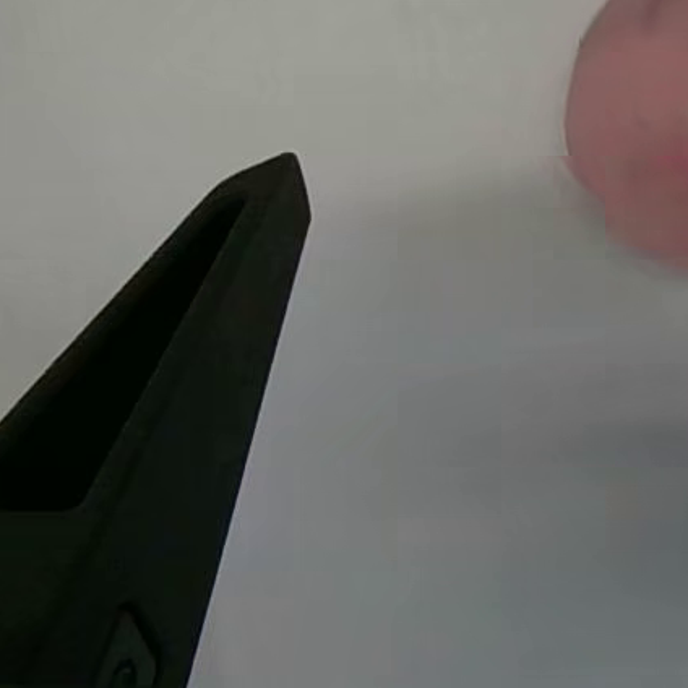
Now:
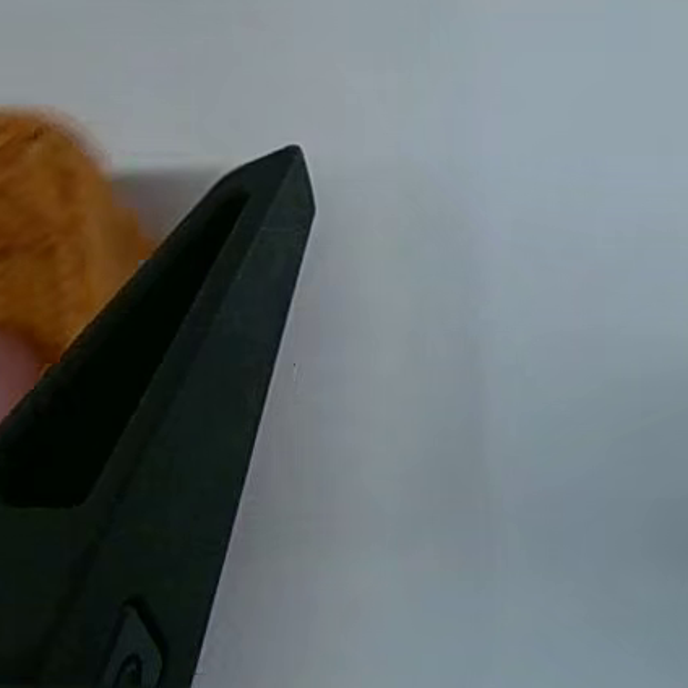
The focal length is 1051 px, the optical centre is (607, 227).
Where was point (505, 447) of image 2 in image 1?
[257, 673]
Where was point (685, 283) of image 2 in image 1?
[497, 358]
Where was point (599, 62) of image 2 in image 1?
[278, 19]
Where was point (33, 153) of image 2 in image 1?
out of view
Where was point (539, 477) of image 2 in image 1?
out of view
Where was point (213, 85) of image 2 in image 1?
out of view
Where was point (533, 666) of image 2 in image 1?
out of view
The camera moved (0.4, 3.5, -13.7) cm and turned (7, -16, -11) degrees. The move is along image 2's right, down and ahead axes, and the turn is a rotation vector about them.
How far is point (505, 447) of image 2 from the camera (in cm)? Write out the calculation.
Match in image 1: (257, 673)
Lens distortion: small
Corrected for the turn = (257, 673) rotated by (-7, 16, 11) degrees = (462, 750)
Disparity in y = 750 − 447 = 303 px
Pixels from centre = 750 − 227 = 523 px
Depth = (focal length × move down − pixels from centre × move ahead) ÷ disparity = (1051 × 3.5 − 523 × (-13.7)) ÷ 303 = (3678.5 − (-7165.1)) ÷ 303 = 10843.6 ÷ 303 = 35.8 cm
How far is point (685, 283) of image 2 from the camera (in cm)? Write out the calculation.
Match in image 1: (497, 358)
Lens distortion: small
Corrected for the turn = (497, 358) rotated by (-7, 16, 11) degrees = (756, 497)
Disparity in y = 497 − 283 = 214 px
Pixels from centre = 497 − 227 = 270 px
Depth = (focal length × move down − pixels from centre × move ahead) ÷ disparity = (1051 × 3.5 − 270 × (-13.7)) ÷ 214 = (3678.5 − (-3699)) ÷ 214 = 7377.5 ÷ 214 = 34.5 cm
